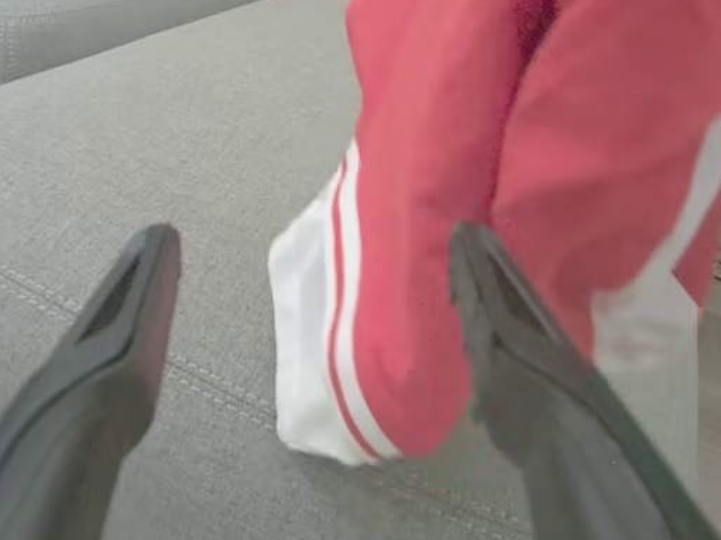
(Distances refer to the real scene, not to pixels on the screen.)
What distance separates pixel [239, 429] from pixel [244, 231]? Answer in a sentence. Answer: The vector from pixel [239, 429] to pixel [244, 231] has a length of 4.5 in.
How far is pixel [340, 120] from me, looking through this camera? Answer in a sentence. Answer: The depth of pixel [340, 120] is 20.2 in.
distance camera pixel [239, 429]
Answer in a sentence. Answer: From the lens, pixel [239, 429] is about 13.0 in away.
What's the distance from my viewpoint to pixel [247, 372]? Answer in a sentence. Answer: Pixel [247, 372] is at a depth of 13.3 in.
Pick the nearer of pixel [189, 43] and pixel [446, 529]. Answer in a sentence. Answer: Between pixel [189, 43] and pixel [446, 529], the one that comes first in depth is pixel [446, 529].
How much distance lies between pixel [446, 529] and pixel [340, 120], point to point? Answer in a sentence. Answer: Between pixel [446, 529] and pixel [340, 120], the distance is 11.8 in.
